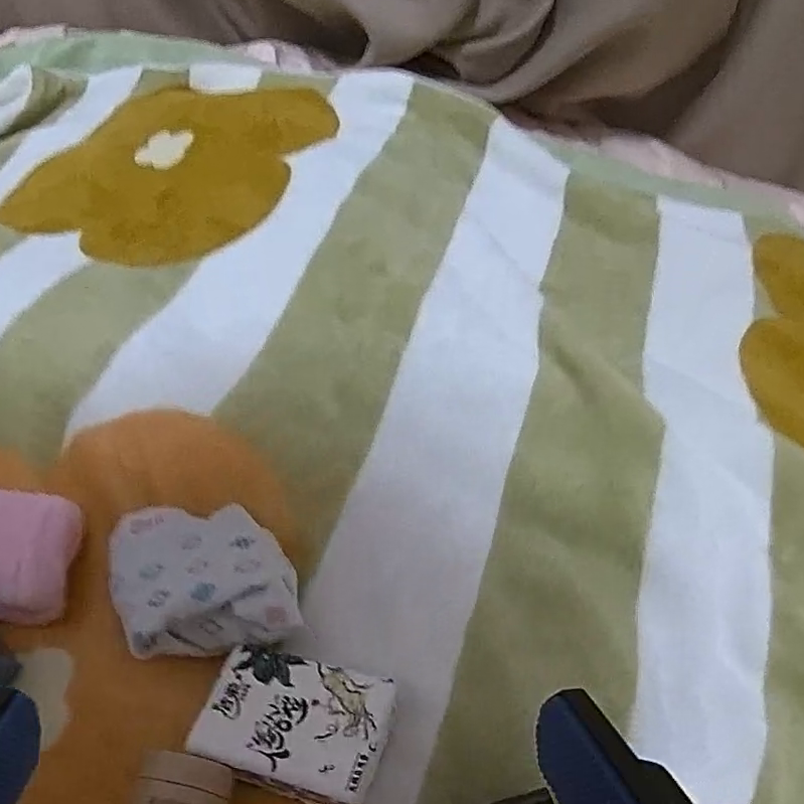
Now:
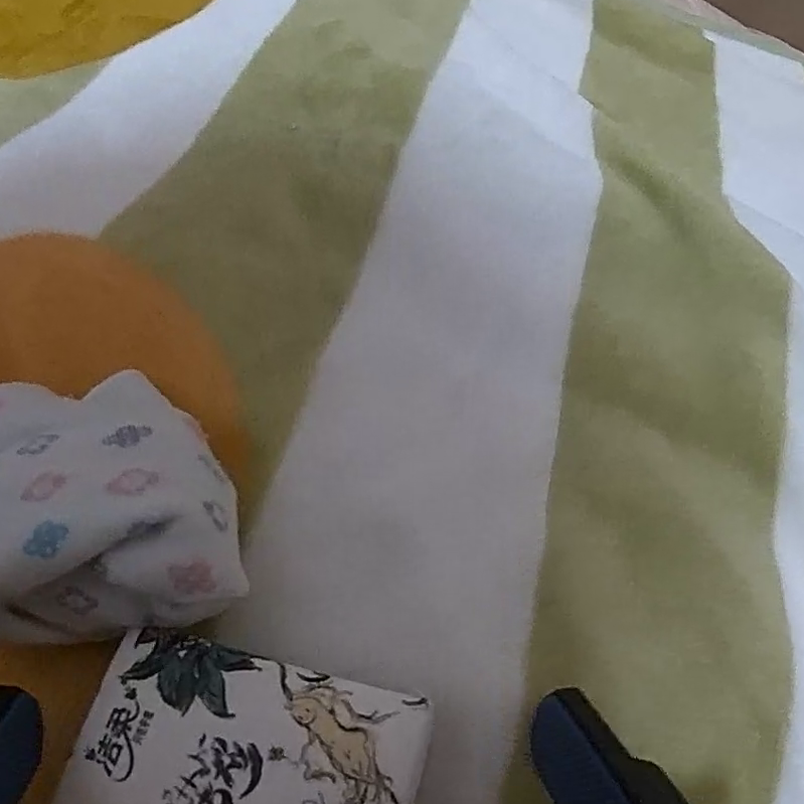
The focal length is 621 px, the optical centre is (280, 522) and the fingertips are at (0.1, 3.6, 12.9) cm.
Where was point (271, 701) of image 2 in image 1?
[313, 679]
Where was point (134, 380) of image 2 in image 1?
[238, 510]
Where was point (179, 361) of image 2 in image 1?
[261, 495]
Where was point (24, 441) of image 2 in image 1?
[183, 541]
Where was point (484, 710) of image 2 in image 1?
[429, 693]
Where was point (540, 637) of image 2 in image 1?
[467, 656]
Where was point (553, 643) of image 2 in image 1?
[474, 659]
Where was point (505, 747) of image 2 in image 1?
[441, 714]
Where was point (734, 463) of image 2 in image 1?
[612, 556]
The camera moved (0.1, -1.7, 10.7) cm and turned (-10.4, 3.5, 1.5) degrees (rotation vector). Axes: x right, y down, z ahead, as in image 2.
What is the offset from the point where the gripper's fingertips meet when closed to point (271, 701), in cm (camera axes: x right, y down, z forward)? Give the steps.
Match in image 1: (313, 679)
Lens distortion: small
Corrected for the turn = (313, 679) rotated by (10.4, -3.5, -1.5) degrees = (277, 563)
Disparity in y = 563 - 701 = -138 px
Pixels from centre = 563 - 522 = 41 px
Depth = (focal length × move down - pixels from centre × move ahead) / disparity = (621 × (-1.7) - 41 × 10.7) / (-138) = (-1055.7 - 438.7) / (-138) = -1494.4 / (-138) = 10.8 cm
Right of the camera = (x - centre x) × depth / focal length = (271 - 280) × 10.8 / 621 = -0.2 cm
Down from the camera = (y - centre y) × depth / focal length = (701 - 522) × 10.8 / 621 = 3.1 cm
Offset = (right, down, depth) - fingertips = (-0.2, 3.1, 10.8) - (0.1, 3.6, 12.9) = (-0.3, -0.5, -2.1) cm
Between the fingers? yes
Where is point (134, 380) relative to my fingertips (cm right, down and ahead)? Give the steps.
Match in image 1: (238, 510)
Lens distortion: too large to triangulate
Depth ≈ 13.9 cm
Right of the camera ≈ -3.4 cm
Down from the camera ≈ -3.3 cm
Offset = (right, down, depth) - fingertips = (-3.4, -3.3, 13.9) - (0.1, 3.6, 12.9) = (-3.5, -6.9, 1.0) cm
Between the fingers? no
